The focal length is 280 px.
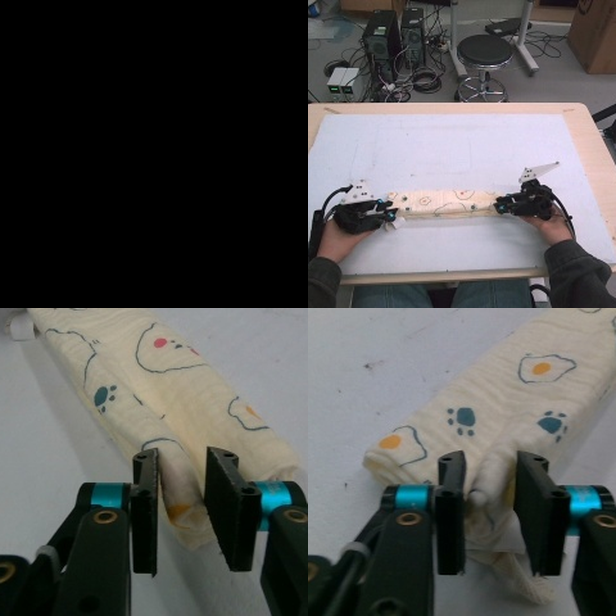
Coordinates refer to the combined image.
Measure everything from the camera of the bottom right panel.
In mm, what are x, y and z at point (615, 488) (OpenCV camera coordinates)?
(79, 14, 142)

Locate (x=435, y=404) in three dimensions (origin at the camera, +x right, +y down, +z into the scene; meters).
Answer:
(-0.013, -0.028, 0.135)

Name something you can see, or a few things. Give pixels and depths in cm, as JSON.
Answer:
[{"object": "folded cloth", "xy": [525, 398], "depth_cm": 13.9}]

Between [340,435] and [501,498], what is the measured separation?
10.0 cm

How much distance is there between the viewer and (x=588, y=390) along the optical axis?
0.140 m

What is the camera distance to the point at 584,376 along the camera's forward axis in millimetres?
147

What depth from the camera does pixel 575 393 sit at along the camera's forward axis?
13.7cm

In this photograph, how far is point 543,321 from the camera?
187mm

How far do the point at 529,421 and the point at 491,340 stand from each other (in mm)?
113

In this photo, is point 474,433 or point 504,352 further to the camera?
point 504,352

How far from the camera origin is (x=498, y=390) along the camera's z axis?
0.483 feet

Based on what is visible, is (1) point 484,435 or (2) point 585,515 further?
(1) point 484,435

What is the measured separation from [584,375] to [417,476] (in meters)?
0.106

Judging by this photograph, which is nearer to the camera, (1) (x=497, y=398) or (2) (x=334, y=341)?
(1) (x=497, y=398)

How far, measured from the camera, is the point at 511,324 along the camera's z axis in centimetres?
22.3

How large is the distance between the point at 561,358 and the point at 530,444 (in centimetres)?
7.7

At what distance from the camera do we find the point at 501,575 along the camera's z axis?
11.2cm

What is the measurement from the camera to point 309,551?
117 mm
